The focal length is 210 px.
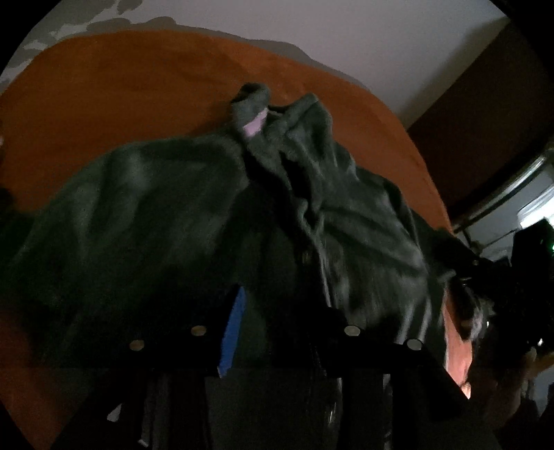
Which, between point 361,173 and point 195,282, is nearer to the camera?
point 195,282

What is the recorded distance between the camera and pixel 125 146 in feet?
0.554

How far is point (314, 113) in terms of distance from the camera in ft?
0.886

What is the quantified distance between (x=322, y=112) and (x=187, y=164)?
0.207 m

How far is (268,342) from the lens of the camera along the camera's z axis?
0.490 feet

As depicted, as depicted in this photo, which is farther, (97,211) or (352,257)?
(352,257)

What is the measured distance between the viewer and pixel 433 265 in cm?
29.0

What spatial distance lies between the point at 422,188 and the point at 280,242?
0.446 meters

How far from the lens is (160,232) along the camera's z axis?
160 mm

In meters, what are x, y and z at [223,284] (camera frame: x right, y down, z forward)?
(-0.040, 0.041, 0.158)

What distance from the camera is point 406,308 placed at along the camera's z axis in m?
0.219

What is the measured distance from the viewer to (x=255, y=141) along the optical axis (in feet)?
0.707

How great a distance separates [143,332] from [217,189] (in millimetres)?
142

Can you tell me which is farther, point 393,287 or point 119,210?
point 393,287

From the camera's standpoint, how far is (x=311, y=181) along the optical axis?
0.224 metres

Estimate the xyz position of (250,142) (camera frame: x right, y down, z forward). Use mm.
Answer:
(-27, -95, 211)

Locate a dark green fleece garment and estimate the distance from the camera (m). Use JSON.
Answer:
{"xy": [172, 215], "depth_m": 0.170}

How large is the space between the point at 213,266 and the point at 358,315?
5.71 inches

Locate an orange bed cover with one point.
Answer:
(121, 86)

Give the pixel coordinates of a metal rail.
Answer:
(501, 193)
